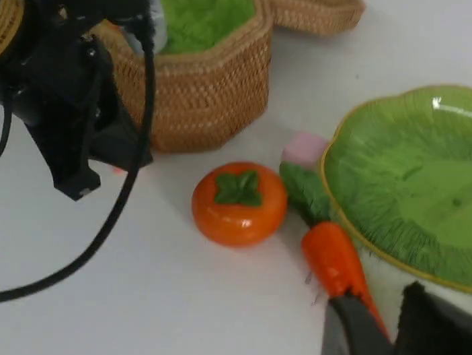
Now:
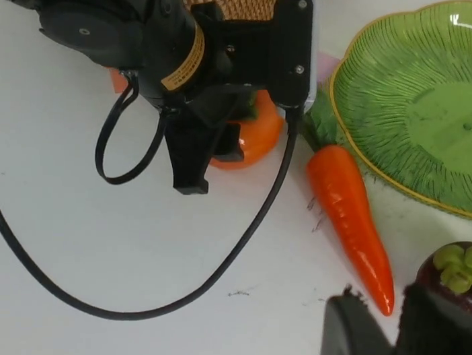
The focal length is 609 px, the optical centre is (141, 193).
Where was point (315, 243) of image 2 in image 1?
[314, 318]
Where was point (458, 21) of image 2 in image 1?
[440, 104]
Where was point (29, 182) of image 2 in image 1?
[30, 259]
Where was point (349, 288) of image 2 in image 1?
out of view
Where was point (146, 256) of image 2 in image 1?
[146, 332]
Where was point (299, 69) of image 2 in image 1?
moved
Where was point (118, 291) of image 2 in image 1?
out of view
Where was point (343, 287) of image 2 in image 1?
out of view
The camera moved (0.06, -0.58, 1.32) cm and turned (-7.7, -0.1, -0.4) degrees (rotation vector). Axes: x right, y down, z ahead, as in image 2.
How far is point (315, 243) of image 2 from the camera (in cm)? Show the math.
Same point in image 1: (314, 318)
Lens distortion: small
Corrected for the turn = (314, 318) rotated by (7.7, 0.1, 0.4) degrees = (311, 236)
Disparity in y = 236 − 243 = -7 px, too small to triangulate
Depth by eye ≈ 51.0 cm
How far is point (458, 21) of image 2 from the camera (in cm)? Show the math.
Same point in image 1: (440, 104)
Lens distortion: small
Corrected for the turn = (440, 104) rotated by (7.7, 0.1, 0.4) degrees = (451, 20)
Disparity in x = 451 − 458 = -7 px, too small to triangulate
Depth by eye ≈ 58.8 cm
